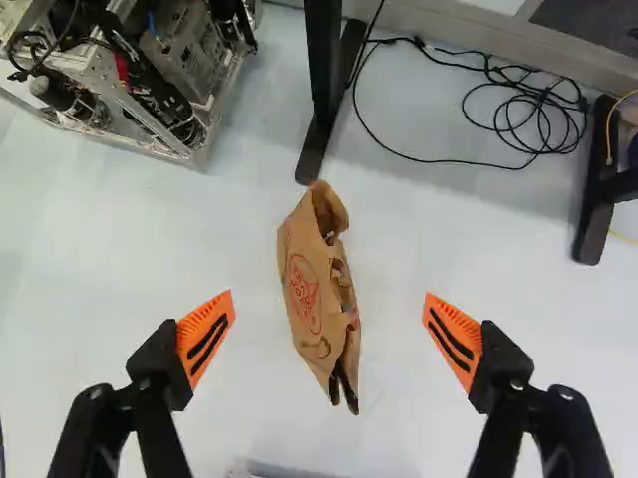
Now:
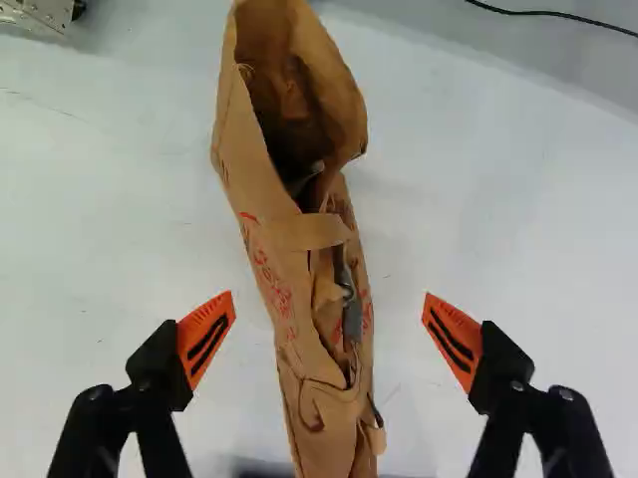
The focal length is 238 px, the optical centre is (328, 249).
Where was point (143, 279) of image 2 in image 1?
hidden
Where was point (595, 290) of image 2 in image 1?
[513, 320]
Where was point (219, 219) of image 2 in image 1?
[267, 266]
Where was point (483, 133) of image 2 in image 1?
[422, 222]
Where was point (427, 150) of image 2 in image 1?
[390, 230]
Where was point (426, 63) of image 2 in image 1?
[386, 187]
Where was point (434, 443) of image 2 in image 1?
[414, 451]
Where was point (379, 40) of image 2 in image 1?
[361, 176]
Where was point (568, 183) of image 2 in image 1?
[478, 250]
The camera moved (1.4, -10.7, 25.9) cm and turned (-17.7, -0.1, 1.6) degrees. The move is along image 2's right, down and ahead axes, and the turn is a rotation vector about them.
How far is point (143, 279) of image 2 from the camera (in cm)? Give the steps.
Match in image 1: hidden, so can't triangulate
Estimated depth ~ 45.3 cm
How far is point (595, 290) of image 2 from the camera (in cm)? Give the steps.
Match in image 1: (513, 320)
Lens distortion: too large to triangulate
Estimated depth ~ 45.5 cm
